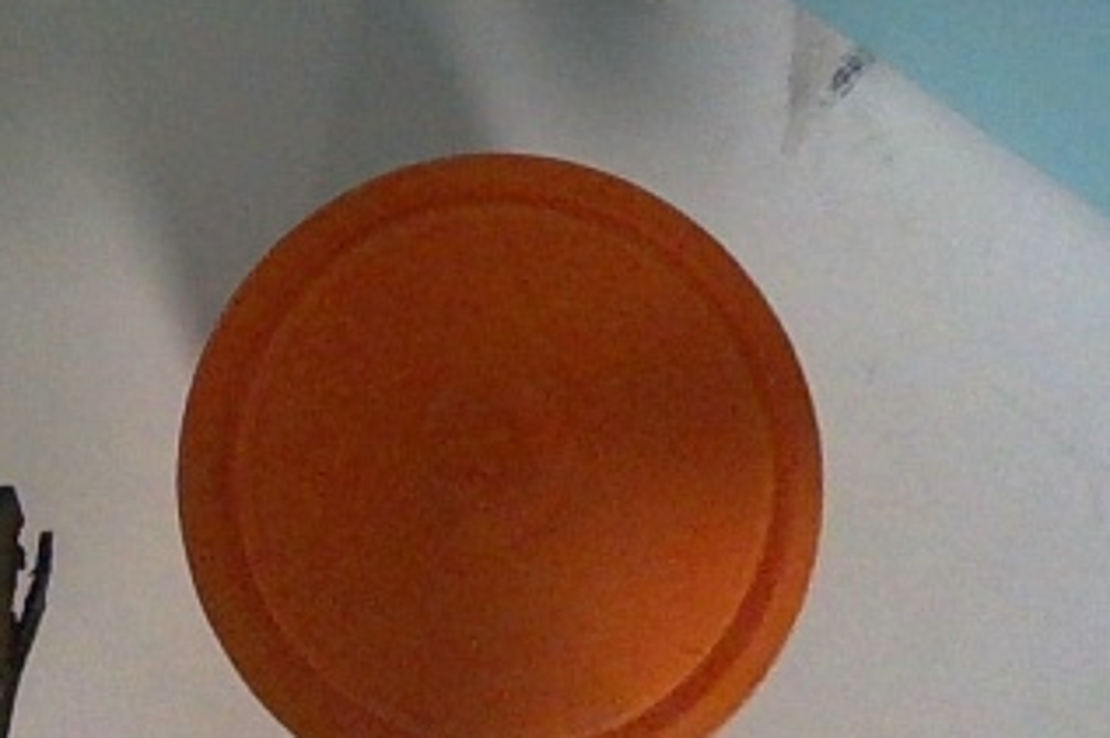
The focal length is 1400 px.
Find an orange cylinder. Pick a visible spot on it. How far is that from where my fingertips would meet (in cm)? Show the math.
Where the fingertips would meet: at (527, 494), depth ≈ 10.0 cm
Orange cylinder: at (498, 484), depth ≈ 9.9 cm
Forward = object depth - fingertip depth = 9.9 - 10.0 = -0.1 cm
Right of the fingertips ≈ -0.2 cm
Down from the fingertips ≈ -0.1 cm
Distance = √(forward² + right² + down²) = √((-0.1)² + (-0.2)² + (-0.1)²) = 0.2 cm
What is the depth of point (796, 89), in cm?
19.5
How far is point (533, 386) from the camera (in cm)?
10.1
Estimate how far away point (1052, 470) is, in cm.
18.6
